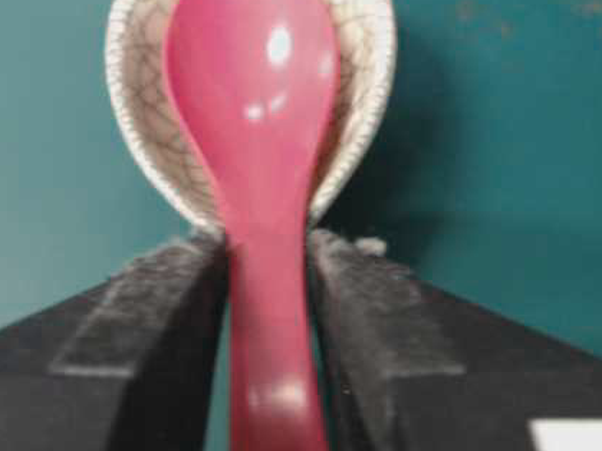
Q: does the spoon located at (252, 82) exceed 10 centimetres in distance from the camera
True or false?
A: True
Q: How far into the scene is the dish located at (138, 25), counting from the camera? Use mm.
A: Looks like 204 millimetres.
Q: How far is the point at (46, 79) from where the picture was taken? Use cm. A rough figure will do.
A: The point at (46, 79) sits about 23 centimetres away.
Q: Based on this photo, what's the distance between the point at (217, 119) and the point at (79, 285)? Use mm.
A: My estimate is 47 millimetres.
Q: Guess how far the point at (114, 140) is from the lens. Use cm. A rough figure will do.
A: The camera is 22 centimetres from the point at (114, 140).
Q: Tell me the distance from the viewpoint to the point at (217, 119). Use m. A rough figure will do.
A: Depth: 0.19 metres.
